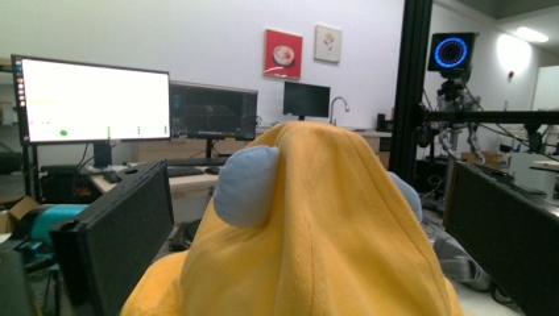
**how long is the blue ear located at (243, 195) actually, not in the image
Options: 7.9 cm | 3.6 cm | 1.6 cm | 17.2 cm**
3.6 cm

